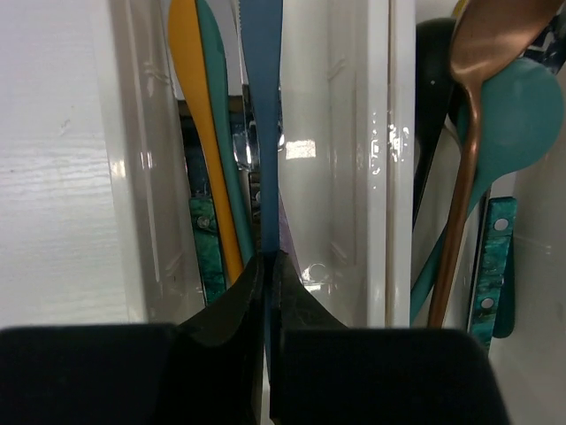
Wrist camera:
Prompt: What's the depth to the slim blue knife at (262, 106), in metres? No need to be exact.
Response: I'd estimate 0.13 metres.

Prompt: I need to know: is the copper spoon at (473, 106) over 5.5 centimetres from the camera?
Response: Yes.

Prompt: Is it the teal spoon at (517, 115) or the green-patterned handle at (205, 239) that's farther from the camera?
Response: It's the green-patterned handle.

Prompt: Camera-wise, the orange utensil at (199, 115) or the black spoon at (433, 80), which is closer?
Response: Should be the black spoon.

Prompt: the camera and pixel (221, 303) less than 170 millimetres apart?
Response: Yes.

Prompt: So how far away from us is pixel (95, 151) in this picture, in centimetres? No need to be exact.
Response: About 17 centimetres.

